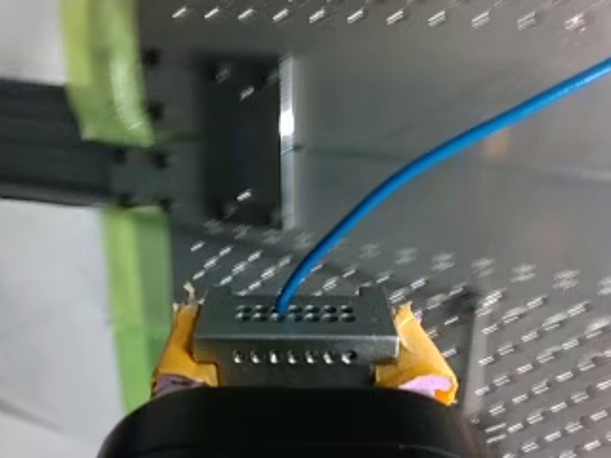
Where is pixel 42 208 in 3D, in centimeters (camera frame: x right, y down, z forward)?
(-18.4, -1.4, 40.0)

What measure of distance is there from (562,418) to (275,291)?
17.7 centimetres

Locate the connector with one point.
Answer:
[294,323]

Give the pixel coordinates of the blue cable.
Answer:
(489, 123)

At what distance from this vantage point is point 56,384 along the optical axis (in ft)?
1.488

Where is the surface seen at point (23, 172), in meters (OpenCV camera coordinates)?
(-0.200, -0.040, 0.404)

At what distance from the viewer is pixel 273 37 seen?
1.010 ft

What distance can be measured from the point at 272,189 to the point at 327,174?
34 millimetres

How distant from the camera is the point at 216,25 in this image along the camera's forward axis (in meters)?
0.316

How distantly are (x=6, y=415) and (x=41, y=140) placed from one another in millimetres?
256

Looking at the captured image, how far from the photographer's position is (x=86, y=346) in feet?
1.400

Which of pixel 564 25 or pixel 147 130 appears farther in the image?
pixel 147 130

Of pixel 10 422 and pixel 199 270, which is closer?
pixel 199 270

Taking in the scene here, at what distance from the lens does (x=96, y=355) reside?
1.400 ft

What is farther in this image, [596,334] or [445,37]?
[596,334]

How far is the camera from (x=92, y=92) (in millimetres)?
349

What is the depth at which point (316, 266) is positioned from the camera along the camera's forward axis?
1.125ft

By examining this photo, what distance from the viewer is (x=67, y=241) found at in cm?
40.1

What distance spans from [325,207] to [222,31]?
0.366 ft
